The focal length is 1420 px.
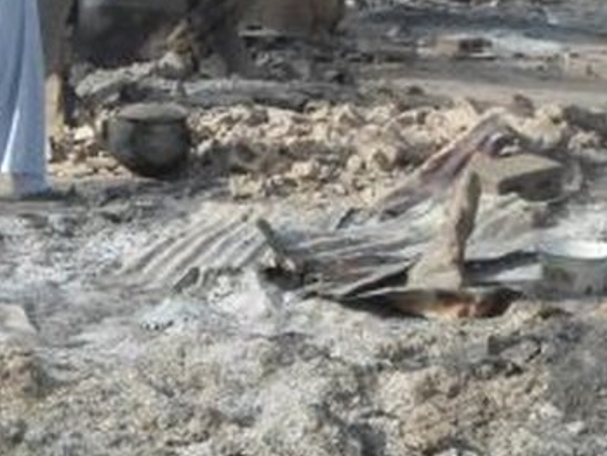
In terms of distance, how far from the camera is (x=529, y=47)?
55.1 feet

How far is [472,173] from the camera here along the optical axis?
230 inches

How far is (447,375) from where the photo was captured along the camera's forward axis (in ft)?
14.2

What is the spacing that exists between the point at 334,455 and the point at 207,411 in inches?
16.2

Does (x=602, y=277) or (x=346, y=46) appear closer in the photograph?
(x=602, y=277)

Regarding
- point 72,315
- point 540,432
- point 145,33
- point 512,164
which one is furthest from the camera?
point 145,33

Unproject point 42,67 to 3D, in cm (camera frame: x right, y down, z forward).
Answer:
(-147, -91, 789)

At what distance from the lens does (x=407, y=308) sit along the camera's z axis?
5.31 m

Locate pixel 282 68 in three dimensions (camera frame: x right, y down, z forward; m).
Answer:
(-0.18, -1.37, 12.23)

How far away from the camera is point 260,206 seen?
7.21 m

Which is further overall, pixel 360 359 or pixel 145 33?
pixel 145 33

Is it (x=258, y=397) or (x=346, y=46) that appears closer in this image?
(x=258, y=397)

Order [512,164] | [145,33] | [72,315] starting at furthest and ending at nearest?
[145,33], [512,164], [72,315]

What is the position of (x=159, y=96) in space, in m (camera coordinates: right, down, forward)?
(-1.03, -0.94, 10.09)

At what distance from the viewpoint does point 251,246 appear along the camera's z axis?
610cm

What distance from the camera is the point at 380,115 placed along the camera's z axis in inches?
370

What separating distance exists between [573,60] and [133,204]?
9.08 m

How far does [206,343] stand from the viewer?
184 inches

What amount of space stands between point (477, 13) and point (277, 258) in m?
15.2

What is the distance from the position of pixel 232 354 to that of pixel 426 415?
2.45 ft

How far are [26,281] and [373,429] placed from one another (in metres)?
2.25

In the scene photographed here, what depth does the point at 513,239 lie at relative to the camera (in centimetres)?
638

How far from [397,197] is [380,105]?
316 centimetres
